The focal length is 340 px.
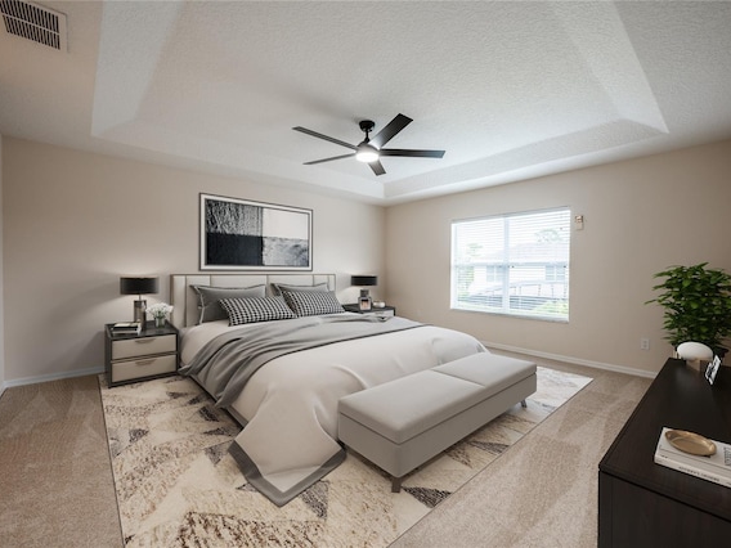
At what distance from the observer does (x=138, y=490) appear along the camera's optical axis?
188 cm

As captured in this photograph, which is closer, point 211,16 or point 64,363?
point 211,16

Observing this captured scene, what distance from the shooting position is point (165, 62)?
7.97ft

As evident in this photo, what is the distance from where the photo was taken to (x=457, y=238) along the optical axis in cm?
552

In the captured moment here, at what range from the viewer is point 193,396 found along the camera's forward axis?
124 inches

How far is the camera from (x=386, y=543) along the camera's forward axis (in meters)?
1.50

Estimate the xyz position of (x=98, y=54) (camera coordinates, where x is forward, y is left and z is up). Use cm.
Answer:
(220, 163, 134)

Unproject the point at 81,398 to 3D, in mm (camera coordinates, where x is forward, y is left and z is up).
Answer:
(3155, 2477, -1091)

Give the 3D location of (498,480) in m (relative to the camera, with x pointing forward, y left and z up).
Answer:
(1.92, -0.76, -1.17)

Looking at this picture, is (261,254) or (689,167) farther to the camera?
(261,254)

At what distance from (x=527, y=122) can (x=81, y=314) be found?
4.94 m

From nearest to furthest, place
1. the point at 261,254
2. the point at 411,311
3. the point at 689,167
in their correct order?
1. the point at 689,167
2. the point at 261,254
3. the point at 411,311

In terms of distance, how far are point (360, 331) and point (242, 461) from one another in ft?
4.86

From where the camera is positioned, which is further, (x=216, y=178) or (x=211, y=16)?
(x=216, y=178)

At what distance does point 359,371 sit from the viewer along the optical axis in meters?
2.44

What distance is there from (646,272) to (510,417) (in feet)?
7.92

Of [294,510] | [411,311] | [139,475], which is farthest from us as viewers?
[411,311]

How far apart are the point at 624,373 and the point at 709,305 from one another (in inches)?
49.9

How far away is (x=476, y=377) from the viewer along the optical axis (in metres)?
2.46

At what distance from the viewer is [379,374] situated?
2521 mm

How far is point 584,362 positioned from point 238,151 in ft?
16.2

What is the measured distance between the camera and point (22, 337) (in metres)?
3.52

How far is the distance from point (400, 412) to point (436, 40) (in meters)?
2.24
